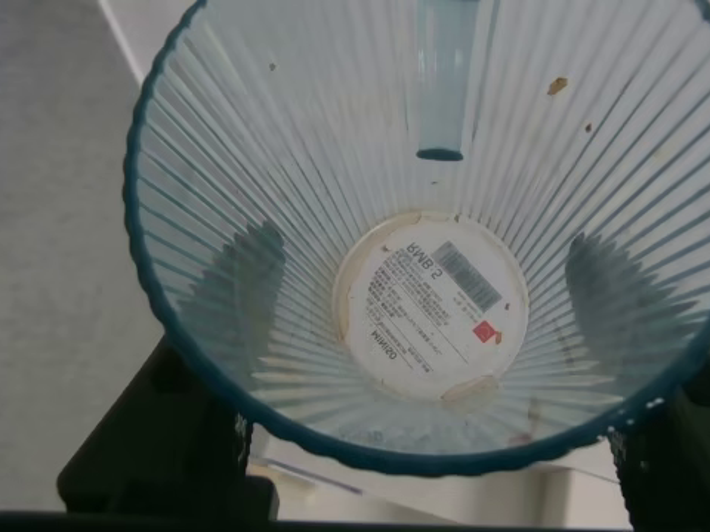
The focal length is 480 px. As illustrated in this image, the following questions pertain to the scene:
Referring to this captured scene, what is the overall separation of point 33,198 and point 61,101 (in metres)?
0.070

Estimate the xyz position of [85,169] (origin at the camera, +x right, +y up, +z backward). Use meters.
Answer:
(-0.207, 0.074, -0.379)

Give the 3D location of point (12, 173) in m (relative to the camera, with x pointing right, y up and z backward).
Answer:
(-0.219, 0.059, -0.319)

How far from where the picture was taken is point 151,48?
1.221 ft

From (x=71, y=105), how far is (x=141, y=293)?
0.704 ft

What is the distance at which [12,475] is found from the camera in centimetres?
40.2

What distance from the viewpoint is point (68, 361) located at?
42.7 centimetres

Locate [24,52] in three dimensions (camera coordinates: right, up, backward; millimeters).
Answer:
(-200, 129, -301)

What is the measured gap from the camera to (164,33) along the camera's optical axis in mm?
359

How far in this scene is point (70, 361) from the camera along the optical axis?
43.0 centimetres

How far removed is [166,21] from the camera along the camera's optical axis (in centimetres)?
35.0

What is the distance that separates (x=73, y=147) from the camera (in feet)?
1.184

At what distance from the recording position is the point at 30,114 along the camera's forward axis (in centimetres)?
31.7

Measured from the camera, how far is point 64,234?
37.9cm

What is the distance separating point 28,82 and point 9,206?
0.080 meters
